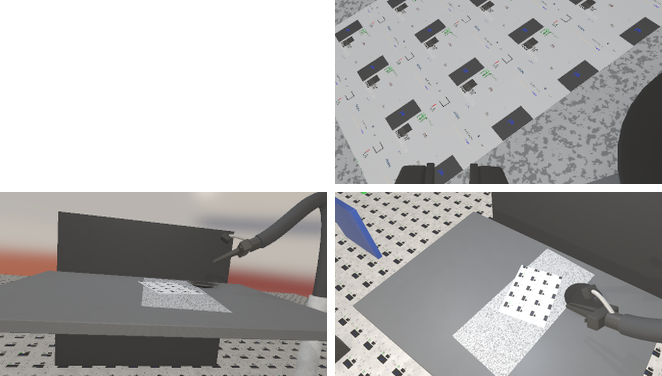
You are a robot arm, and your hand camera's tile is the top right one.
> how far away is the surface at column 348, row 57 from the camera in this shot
about 329 millimeters
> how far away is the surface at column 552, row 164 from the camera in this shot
about 248 millimeters
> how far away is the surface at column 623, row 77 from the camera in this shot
about 275 millimeters
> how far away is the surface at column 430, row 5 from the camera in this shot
about 348 millimeters
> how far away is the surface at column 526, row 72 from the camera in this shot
about 290 millimeters
